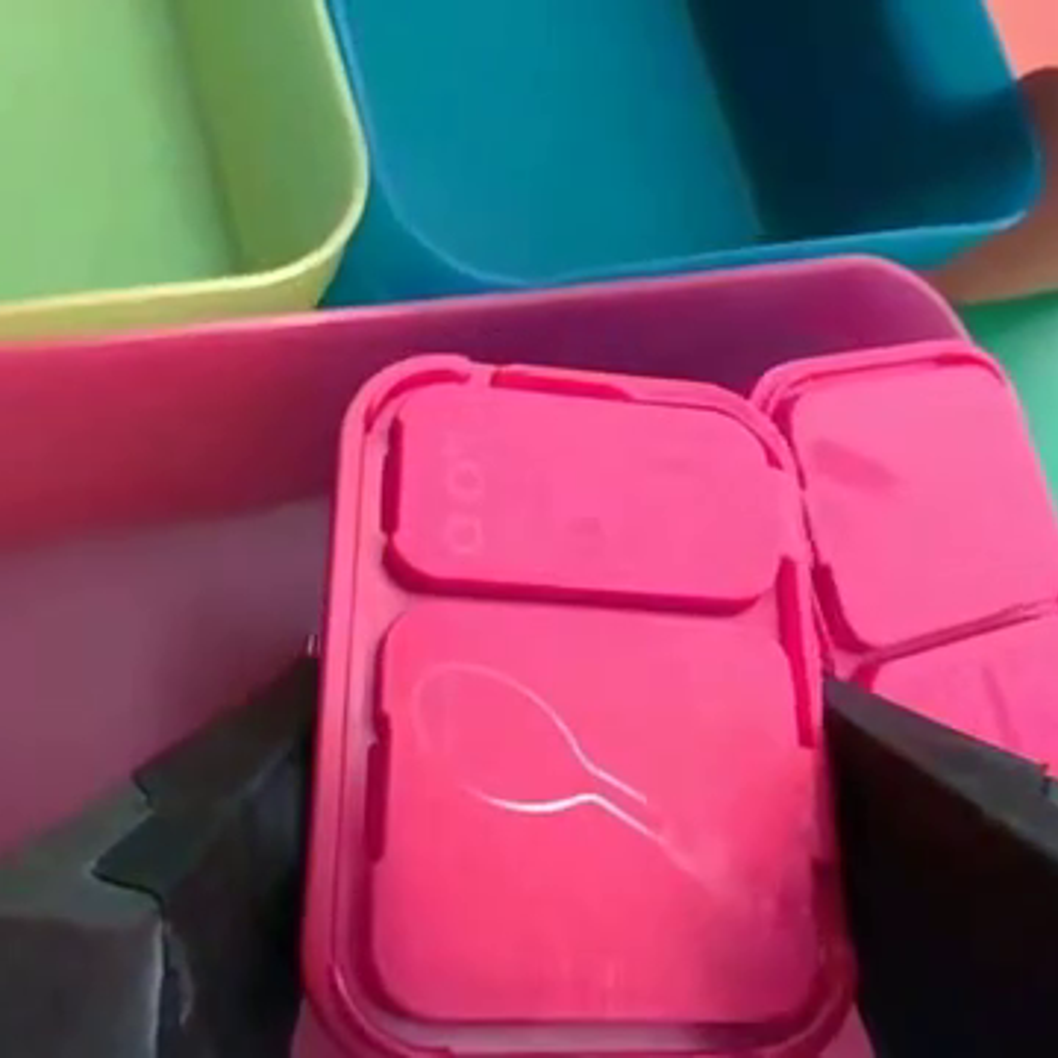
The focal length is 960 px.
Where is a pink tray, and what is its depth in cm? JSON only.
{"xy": [571, 865], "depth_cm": 7.6}
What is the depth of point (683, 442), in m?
0.090
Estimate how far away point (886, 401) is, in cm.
12.2
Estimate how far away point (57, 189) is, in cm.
18.0
